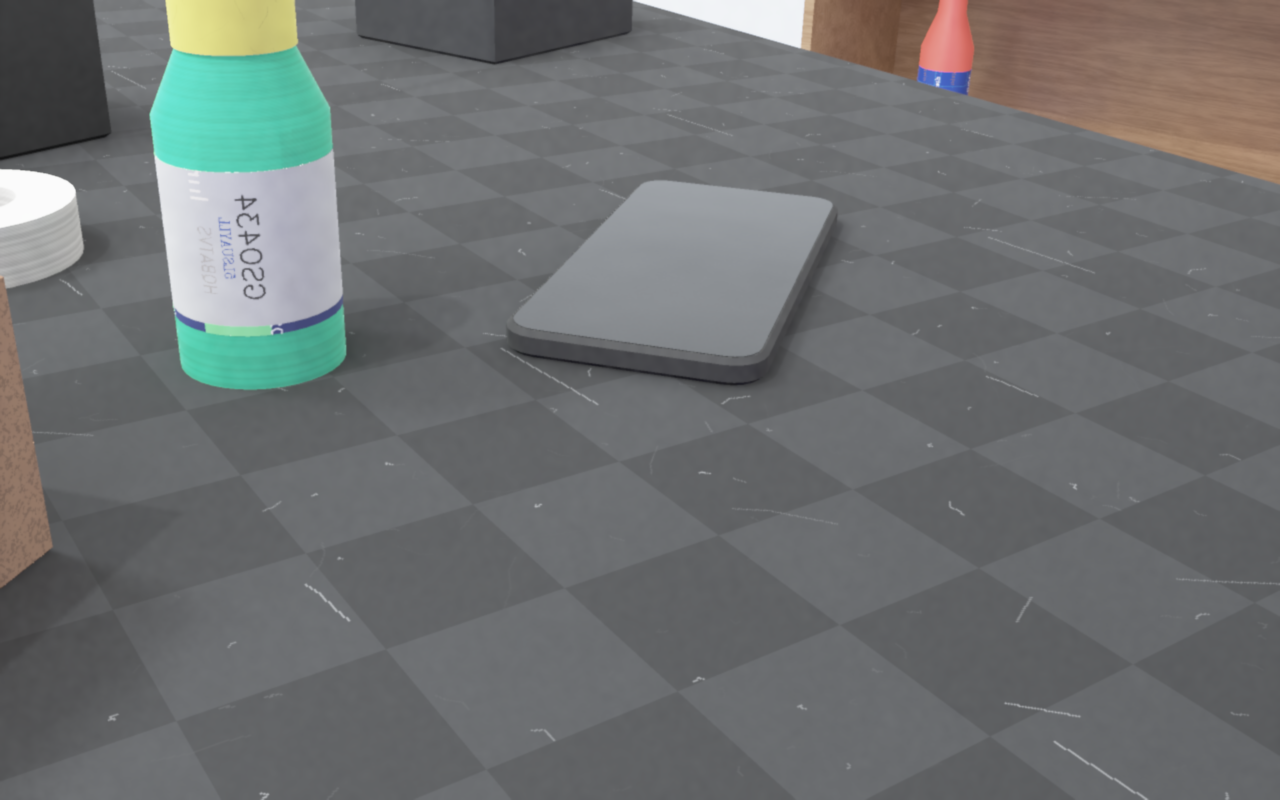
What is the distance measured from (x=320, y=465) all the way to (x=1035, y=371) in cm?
19.6

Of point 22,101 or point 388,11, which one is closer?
point 22,101

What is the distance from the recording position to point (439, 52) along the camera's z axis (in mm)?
732

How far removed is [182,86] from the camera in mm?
325

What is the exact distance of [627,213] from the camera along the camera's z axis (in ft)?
1.537

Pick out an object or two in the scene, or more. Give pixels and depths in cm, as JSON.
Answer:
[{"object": "phone", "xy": [681, 284], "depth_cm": 40.9}]

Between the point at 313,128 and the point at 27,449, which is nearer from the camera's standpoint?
the point at 27,449

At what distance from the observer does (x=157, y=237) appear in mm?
455

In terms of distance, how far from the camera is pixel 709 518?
11.87 inches

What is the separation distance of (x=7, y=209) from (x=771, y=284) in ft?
0.771

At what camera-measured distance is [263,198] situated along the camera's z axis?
1.090 feet

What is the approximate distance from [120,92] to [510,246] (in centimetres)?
27.9

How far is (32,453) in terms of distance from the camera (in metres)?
0.270

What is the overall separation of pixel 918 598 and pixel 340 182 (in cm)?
32.0

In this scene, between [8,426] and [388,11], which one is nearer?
[8,426]

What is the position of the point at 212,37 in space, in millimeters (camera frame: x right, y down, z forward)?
(-101, -85, 320)

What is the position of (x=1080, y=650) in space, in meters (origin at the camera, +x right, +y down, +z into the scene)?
(0.085, 0.048, 0.261)

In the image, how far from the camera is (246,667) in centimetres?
24.8
